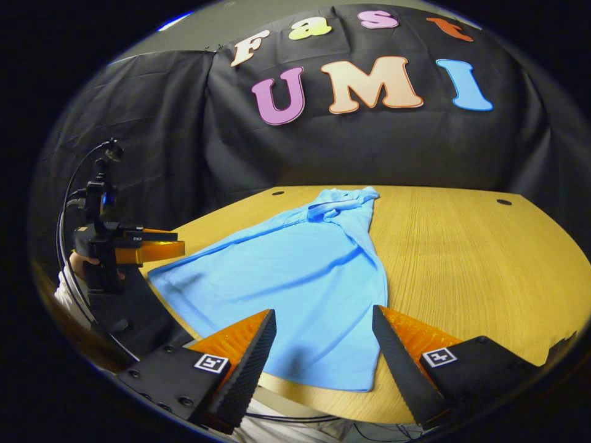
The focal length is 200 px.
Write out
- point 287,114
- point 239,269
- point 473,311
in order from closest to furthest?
1. point 473,311
2. point 239,269
3. point 287,114

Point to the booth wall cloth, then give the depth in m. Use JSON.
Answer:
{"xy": [175, 123], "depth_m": 0.759}

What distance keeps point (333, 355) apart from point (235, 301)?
0.487 feet

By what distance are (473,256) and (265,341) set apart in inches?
11.70

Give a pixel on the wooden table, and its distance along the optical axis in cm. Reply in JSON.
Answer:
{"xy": [482, 258], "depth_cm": 18.3}

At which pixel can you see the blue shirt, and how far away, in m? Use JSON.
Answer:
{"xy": [304, 277], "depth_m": 0.256}

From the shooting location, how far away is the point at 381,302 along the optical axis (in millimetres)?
172

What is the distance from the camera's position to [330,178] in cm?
80.7

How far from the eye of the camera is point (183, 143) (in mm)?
843

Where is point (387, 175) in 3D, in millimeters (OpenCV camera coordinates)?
(344, -202, 670)

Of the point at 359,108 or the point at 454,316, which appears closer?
the point at 454,316

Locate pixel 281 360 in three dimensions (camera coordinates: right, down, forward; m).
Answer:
(-0.019, 0.142, 0.136)

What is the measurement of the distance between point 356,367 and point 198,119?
1270 mm

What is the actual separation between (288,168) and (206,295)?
0.757 m

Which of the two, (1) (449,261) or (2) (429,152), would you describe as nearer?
(1) (449,261)

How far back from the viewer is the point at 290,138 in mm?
803

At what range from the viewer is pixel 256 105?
78.8cm

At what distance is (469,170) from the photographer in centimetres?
47.2

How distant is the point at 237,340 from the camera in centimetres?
9.2

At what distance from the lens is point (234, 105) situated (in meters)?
0.841
